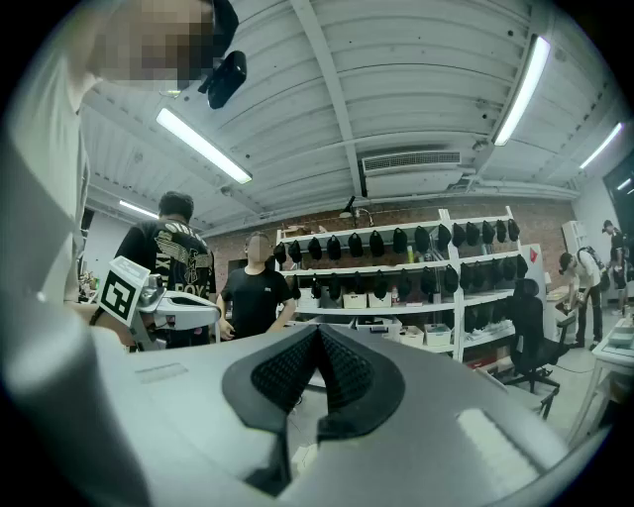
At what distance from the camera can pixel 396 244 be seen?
129.7 cm

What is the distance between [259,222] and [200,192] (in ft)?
4.061

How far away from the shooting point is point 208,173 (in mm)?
1702

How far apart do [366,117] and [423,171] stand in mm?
892

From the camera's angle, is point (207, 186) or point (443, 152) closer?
point (443, 152)

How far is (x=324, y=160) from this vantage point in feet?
5.708

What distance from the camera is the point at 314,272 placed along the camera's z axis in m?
1.560

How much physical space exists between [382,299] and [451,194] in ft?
5.717

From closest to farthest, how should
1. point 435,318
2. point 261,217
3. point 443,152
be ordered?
point 443,152
point 435,318
point 261,217

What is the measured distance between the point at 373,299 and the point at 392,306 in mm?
200

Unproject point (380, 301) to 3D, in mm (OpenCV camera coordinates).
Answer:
(610, 485, 1349)

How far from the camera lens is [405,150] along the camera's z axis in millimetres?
1430

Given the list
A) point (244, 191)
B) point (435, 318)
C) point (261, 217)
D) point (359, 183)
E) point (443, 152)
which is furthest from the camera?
point (261, 217)

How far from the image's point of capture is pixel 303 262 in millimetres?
2321

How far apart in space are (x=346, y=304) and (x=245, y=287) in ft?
3.112

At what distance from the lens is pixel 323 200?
8.611 ft

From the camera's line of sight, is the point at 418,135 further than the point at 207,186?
No

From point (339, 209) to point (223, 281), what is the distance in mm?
2799

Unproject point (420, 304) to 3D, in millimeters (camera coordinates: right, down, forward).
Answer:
(932, 482, 1162)

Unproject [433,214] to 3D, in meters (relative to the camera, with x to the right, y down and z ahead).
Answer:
(1.594, -0.517, 1.733)

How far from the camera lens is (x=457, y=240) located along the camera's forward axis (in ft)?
3.569

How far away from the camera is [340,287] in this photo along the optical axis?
56.06 inches

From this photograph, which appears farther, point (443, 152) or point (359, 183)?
point (359, 183)
